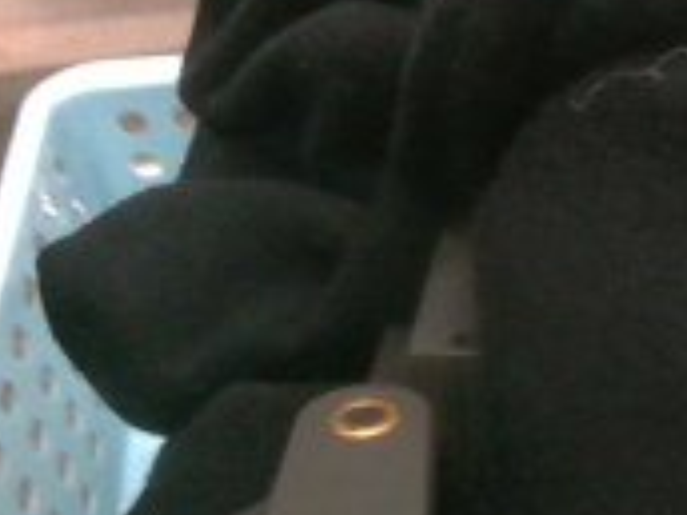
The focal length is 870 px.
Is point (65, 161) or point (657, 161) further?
point (65, 161)

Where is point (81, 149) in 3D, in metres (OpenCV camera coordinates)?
(-0.073, -0.032, 0.270)

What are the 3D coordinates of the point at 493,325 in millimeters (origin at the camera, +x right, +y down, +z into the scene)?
(14, 6, 79)

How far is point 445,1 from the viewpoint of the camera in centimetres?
9.1

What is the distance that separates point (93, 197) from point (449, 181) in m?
0.198

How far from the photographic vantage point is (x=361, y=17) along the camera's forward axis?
0.426ft

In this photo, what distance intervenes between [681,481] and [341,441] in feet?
0.090

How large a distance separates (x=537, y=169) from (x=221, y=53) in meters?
0.102

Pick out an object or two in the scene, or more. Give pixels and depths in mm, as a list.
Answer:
- light blue perforated basket (21,329): 221 mm

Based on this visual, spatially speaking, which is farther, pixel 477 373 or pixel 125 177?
pixel 125 177

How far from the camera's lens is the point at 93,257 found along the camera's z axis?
137 millimetres

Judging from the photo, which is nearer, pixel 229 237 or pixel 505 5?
pixel 505 5

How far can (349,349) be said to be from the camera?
11.3cm

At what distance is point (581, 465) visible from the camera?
7.0cm

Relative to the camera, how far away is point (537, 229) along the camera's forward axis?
3.05 inches

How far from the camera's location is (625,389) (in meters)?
0.069

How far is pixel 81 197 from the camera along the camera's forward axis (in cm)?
27.4

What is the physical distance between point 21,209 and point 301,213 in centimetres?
12.0
